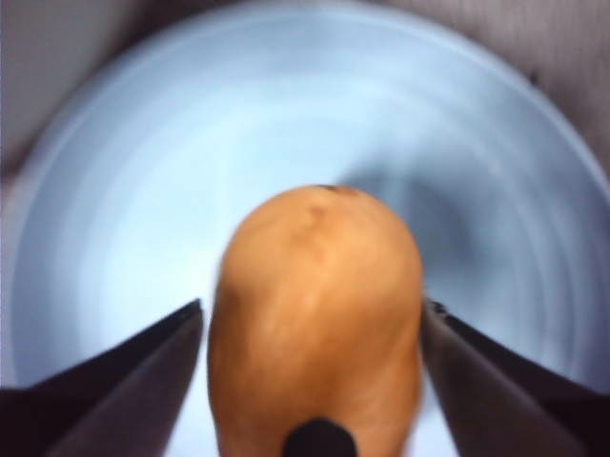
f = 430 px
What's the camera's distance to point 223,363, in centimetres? 9.4 centimetres.
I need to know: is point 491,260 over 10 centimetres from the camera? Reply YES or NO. YES.
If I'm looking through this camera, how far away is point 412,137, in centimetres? 14.4 centimetres.
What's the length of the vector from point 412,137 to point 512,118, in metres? 0.031 metres.
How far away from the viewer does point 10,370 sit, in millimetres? 151 millimetres.
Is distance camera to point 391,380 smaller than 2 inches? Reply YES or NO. NO.
